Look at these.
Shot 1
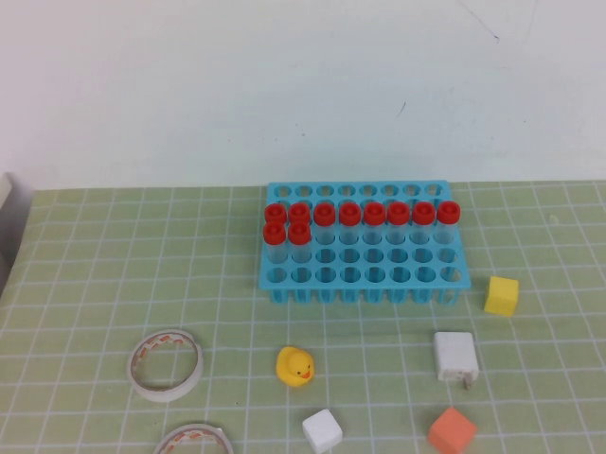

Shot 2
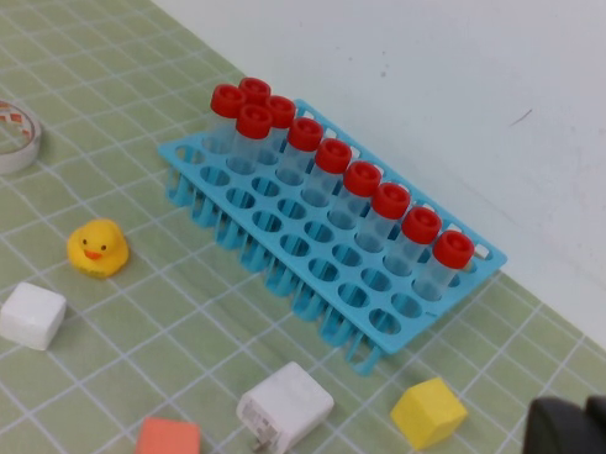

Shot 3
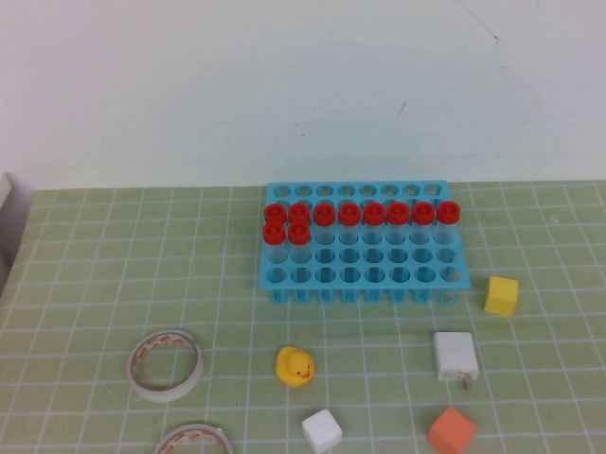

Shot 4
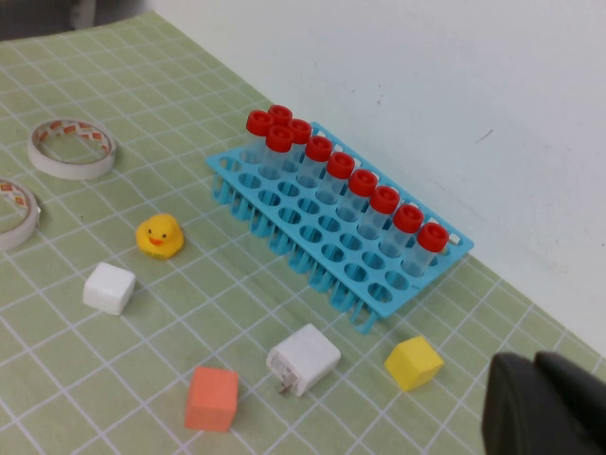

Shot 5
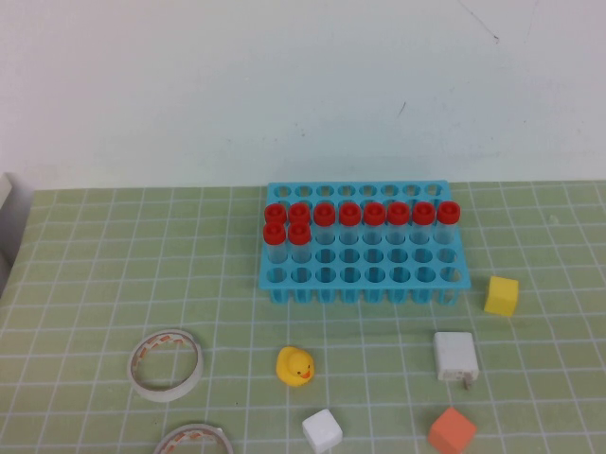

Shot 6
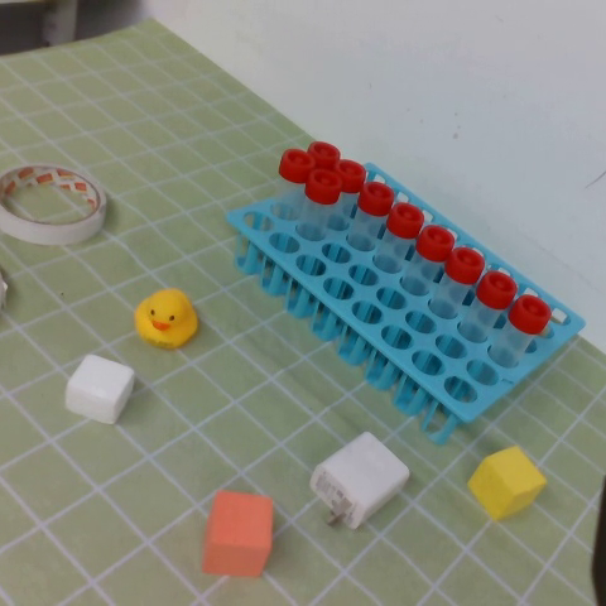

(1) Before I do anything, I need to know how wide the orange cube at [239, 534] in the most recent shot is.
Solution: 0.039 m
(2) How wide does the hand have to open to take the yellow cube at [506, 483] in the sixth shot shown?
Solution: 0.049 m
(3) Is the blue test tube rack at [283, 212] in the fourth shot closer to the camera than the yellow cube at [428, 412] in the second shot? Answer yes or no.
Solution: No
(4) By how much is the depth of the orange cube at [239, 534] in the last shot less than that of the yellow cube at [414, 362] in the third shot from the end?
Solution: 0.091 m
